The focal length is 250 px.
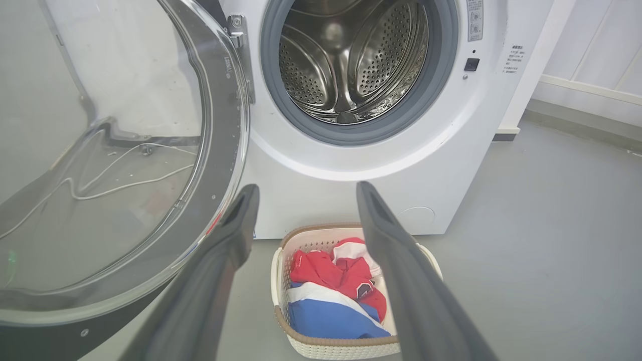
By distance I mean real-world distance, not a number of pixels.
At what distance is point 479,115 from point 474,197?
502 mm

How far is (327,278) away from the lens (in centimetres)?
49.5

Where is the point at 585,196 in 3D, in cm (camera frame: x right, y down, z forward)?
(99.9, 8.6, 86.9)

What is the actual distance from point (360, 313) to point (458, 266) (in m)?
0.362

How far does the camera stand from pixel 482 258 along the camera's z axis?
662mm

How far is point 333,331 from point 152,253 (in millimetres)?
300

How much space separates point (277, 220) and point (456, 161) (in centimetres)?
44.4

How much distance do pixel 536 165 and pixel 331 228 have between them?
3.417 feet

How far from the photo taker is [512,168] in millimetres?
1019

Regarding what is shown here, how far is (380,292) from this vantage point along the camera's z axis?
56.2 cm

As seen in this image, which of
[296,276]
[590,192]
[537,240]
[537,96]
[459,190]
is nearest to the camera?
[296,276]

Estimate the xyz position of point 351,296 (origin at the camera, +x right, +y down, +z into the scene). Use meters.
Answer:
(0.066, 0.245, 0.488)

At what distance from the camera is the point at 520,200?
856 mm

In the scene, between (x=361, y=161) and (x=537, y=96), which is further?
(x=537, y=96)

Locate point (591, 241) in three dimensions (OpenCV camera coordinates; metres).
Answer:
(0.835, 0.210, 0.706)

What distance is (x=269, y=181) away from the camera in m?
0.548

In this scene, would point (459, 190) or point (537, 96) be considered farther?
point (537, 96)

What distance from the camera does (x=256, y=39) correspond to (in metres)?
0.402

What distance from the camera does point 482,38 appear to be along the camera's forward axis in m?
0.410

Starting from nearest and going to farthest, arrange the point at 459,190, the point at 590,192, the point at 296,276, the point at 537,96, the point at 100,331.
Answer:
1. the point at 100,331
2. the point at 296,276
3. the point at 459,190
4. the point at 590,192
5. the point at 537,96

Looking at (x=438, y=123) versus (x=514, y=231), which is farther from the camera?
(x=514, y=231)

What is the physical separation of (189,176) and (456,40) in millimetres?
478

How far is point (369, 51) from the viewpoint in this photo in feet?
2.529
